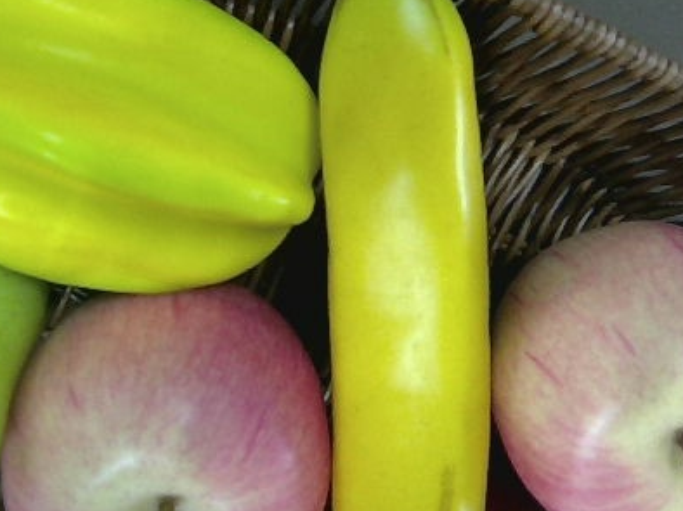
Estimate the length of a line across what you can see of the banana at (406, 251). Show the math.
Physical size ≈ 3.6 cm
Endpoints: (330, 253), (486, 249)
Size in pixels = √((486 - 330)² + (253 - 249)²) = 156 px
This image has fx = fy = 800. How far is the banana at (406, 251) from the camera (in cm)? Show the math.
Distance from the camera = focal length · physical size / size in pixels = 800 · 3.6 / 156 = 18.5 cm
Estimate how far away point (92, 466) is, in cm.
17.5
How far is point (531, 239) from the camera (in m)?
0.247
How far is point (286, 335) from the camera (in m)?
0.205
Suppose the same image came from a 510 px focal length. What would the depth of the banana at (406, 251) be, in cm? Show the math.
Distance from the camera = focal length · physical size / size in pixels = 510 · 3.6 / 156 = 11.8 cm
